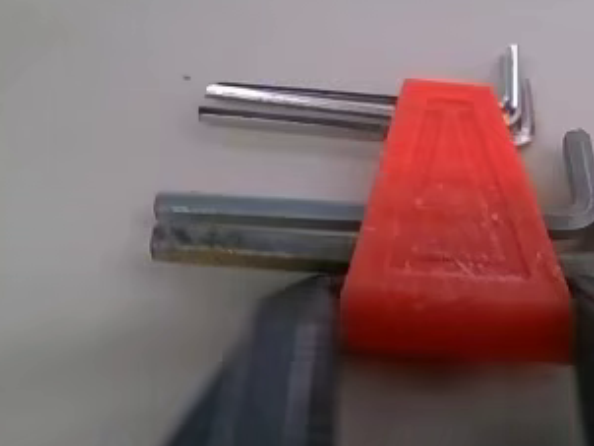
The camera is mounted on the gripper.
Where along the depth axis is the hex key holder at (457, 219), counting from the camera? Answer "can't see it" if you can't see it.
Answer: Depth: 4.0 inches.
